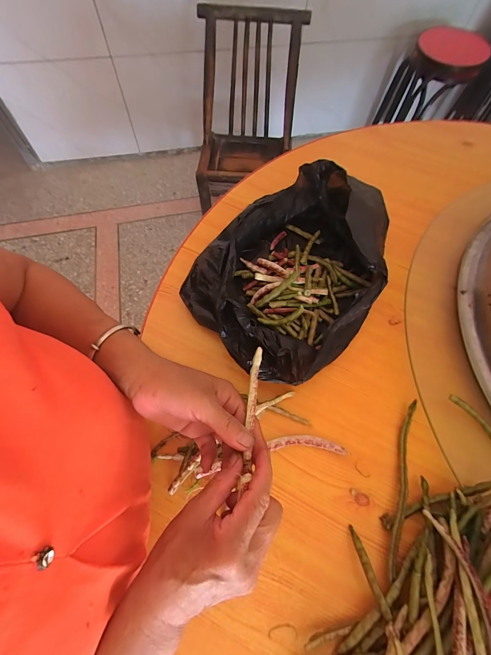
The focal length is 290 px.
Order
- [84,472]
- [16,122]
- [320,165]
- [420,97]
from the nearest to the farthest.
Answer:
[84,472] → [320,165] → [420,97] → [16,122]

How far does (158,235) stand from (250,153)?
1.750ft

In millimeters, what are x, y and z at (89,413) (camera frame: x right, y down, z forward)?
(-115, 63, 215)

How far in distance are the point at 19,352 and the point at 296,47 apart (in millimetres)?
1122

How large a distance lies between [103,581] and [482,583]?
12.36 inches

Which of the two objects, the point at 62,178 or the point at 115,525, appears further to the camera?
the point at 62,178

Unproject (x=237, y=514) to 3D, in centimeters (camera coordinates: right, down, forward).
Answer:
(-0.6, 13.4, 20.9)

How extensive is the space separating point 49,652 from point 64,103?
1.743 metres

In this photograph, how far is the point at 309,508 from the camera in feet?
1.078

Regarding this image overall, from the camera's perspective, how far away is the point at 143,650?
19.6 cm

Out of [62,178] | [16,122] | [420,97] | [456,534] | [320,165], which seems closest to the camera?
[456,534]

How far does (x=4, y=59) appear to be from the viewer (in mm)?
1103

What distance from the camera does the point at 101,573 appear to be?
0.633 feet

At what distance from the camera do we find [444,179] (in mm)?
534

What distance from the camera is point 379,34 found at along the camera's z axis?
1.093 metres

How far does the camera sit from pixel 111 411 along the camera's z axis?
235 millimetres

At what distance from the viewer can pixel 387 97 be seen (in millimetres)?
1308

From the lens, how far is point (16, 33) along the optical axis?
103.7 cm

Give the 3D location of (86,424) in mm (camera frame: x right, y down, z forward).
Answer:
(-115, 70, 210)

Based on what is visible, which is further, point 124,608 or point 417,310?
point 417,310

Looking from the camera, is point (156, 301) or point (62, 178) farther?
point (62, 178)

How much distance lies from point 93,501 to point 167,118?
1639mm

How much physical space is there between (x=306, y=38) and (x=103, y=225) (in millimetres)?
1138
